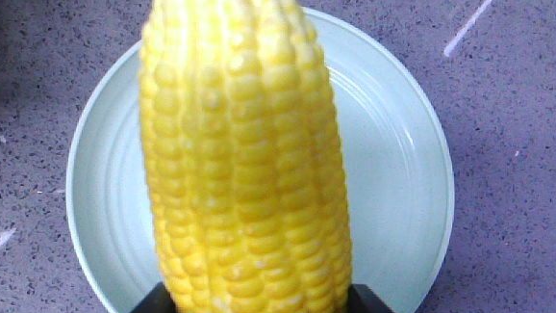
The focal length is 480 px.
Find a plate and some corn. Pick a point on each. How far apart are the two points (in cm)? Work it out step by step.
Plate: pixel (395, 149), depth: about 26.5 cm
Corn: pixel (246, 178), depth: about 9.2 cm
Offset across the image: about 7.9 cm
Depth offset = 26.5 - 9.2 = 17.3 cm
Distance = sqrt(offset across the image^2 + depth offset^2) = sqrt(7.9^2 + 17.3^2) = 19.0 cm
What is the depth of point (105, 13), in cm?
28.3
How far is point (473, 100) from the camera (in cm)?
29.4
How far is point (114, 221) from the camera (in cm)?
25.2
